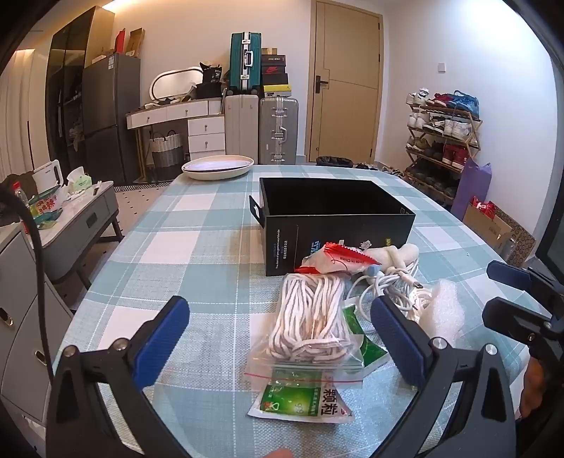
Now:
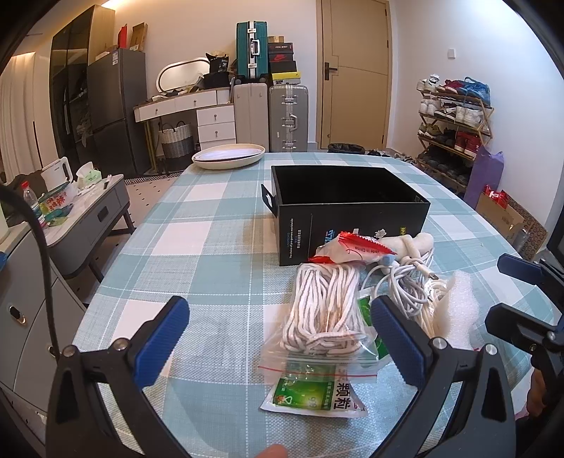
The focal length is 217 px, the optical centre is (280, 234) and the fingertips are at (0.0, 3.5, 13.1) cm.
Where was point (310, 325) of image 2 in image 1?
[296, 333]
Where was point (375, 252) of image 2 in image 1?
[360, 263]
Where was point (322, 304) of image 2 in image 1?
[307, 312]
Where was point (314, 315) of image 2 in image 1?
[299, 323]
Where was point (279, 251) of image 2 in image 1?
[265, 262]
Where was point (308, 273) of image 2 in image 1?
[294, 282]
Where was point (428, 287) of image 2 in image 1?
[413, 296]
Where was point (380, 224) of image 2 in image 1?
[366, 236]
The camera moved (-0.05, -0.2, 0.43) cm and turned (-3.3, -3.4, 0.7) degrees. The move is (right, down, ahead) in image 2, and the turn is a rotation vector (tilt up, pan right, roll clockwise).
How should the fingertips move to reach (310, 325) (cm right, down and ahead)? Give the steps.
In image 1: (296, 333)
Lens distortion: small
Corrected for the turn = (296, 333) rotated by (3.3, 3.4, -0.7) degrees = (310, 319)
Shift in y = 319 - 325 = -6 px, too small to triangulate
Depth by eye ≈ 13.6 cm
Right of the camera ≈ 2.0 cm
Down from the camera ≈ 6.2 cm
From the fingertips = (right, down, depth) - fingertips = (2.0, 6.2, 13.6) - (0.0, 3.5, 13.1) = (2.0, 2.7, 0.5) cm
Would the fingertips close on that exact spot? no
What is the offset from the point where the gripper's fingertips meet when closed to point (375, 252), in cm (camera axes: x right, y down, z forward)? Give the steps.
In image 1: (360, 263)
Lens distortion: small
Corrected for the turn = (360, 263) rotated by (3.3, 3.4, -0.7) degrees = (375, 250)
Shift in y = 250 - 252 = -2 px, too small to triangulate
Depth by eye ≈ 18.0 cm
Right of the camera ≈ 8.5 cm
Down from the camera ≈ 1.6 cm
From the fingertips = (right, down, depth) - fingertips = (8.5, 1.6, 18.0) - (0.0, 3.5, 13.1) = (8.5, -1.9, 4.9) cm
Would the fingertips close on that exact spot? no
